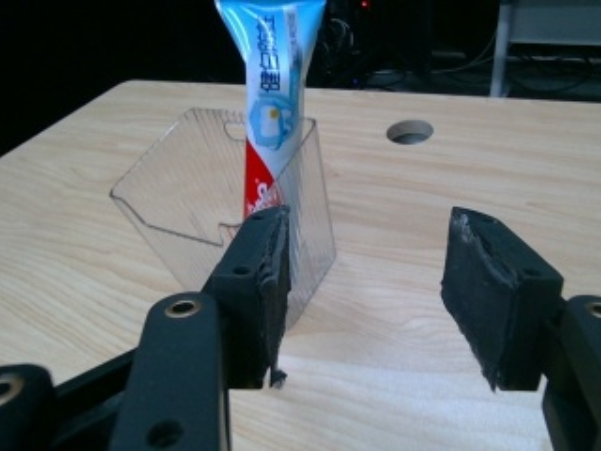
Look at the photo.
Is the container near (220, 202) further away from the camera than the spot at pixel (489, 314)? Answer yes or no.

Yes

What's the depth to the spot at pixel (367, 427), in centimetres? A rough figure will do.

22 cm or so.

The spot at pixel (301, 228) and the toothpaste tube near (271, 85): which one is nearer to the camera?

It looks like the toothpaste tube near (271, 85) is nearer.

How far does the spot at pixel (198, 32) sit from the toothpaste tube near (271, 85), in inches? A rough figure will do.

The distance is about 55 in.

